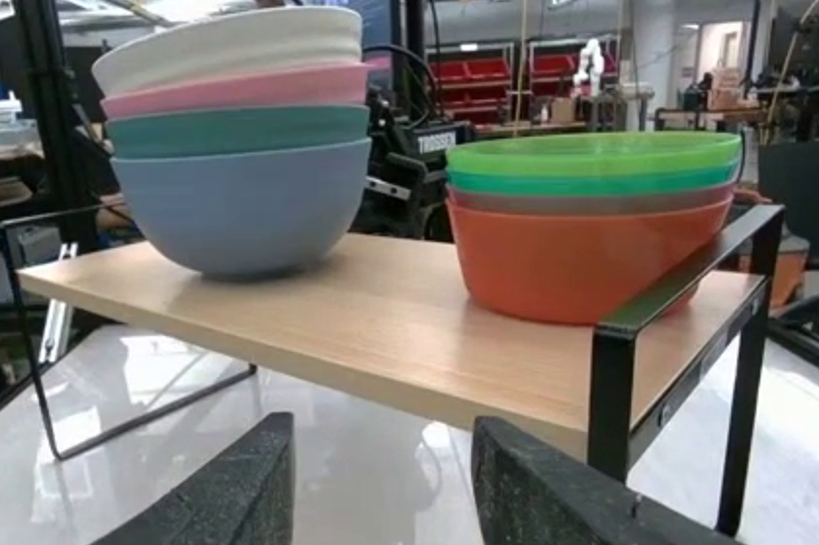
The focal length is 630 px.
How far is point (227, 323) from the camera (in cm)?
31.4
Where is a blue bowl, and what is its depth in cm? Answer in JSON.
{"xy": [243, 215], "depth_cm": 34.8}
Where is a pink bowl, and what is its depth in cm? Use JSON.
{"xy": [329, 84], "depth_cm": 33.6}
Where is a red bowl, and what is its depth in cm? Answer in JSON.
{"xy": [556, 270], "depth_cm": 25.4}
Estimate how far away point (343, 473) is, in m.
0.474
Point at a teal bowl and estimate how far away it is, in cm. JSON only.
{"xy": [229, 131], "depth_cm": 32.7}
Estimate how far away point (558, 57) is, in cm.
354.3
